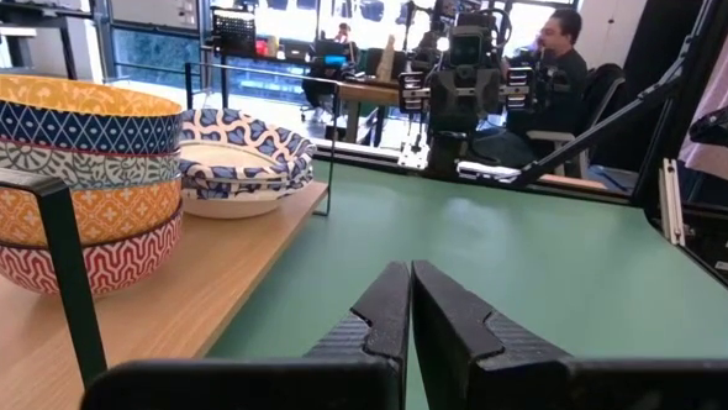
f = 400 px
closer to camera: the spot at pixel [106, 110] or the spot at pixel [610, 6]? Tell me briefly.

the spot at pixel [106, 110]

closer to camera: the spot at pixel [127, 300] or the spot at pixel [389, 246]? Tell me briefly.

the spot at pixel [127, 300]

closer to camera: the spot at pixel [283, 372] or the spot at pixel [30, 240]? Tell me briefly.

the spot at pixel [283, 372]

What distance is the spot at pixel [302, 140] from the camera at? Give it in mm. Tell me briefly.

490 mm, roughly.

What is the direct line distance between the spot at pixel [610, 6] and the spot at pixel [127, 300]? Give it in mm. Tell me briefly.

5213 mm

Judging from the image, how far is the spot at pixel [30, 240] from the spot at pixel [389, 246]? Give it in mm. Tell me briefly.

Around 361 mm, point to point.

